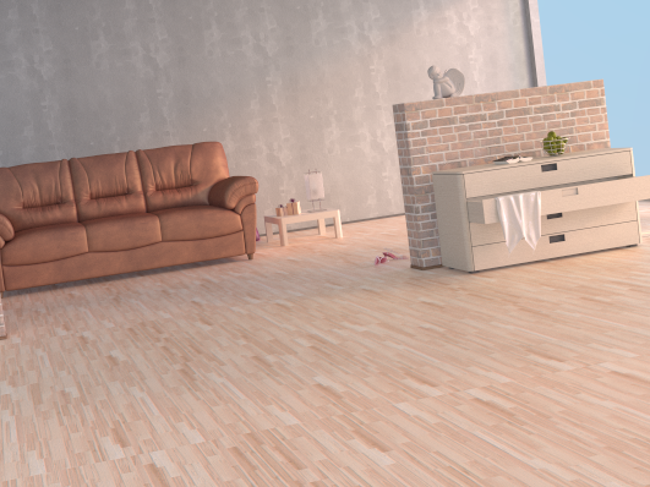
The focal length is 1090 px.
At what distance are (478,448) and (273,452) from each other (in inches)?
25.0

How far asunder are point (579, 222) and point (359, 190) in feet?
13.5

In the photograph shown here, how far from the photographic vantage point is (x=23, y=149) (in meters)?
9.59

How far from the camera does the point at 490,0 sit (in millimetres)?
10849

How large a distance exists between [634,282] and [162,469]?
3091 mm

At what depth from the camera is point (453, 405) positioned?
370 centimetres

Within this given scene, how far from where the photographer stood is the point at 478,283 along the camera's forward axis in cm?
614

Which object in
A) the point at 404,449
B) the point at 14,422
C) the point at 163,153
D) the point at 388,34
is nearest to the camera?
the point at 404,449

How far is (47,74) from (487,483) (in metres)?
7.61

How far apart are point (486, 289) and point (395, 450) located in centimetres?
273

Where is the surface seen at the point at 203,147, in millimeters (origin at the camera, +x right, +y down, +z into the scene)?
(-1026, -814, 9126)

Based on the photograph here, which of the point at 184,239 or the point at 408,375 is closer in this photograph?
the point at 408,375

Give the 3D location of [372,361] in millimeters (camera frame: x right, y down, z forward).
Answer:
(194, 482, 4493)

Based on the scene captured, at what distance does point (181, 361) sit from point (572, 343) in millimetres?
1727

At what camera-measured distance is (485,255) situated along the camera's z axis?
6.49 meters

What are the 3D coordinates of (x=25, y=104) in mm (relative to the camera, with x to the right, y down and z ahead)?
(-2685, -1242, 9569)

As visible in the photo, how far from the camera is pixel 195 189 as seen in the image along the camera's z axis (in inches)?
353

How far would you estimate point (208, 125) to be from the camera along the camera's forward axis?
33.1 ft

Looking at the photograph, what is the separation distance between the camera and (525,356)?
428 cm

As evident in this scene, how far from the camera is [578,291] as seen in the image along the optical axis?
5.52 metres

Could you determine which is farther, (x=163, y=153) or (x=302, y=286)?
(x=163, y=153)

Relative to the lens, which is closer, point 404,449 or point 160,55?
point 404,449

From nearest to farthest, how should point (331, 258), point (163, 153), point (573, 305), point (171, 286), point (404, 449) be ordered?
point (404, 449)
point (573, 305)
point (171, 286)
point (331, 258)
point (163, 153)
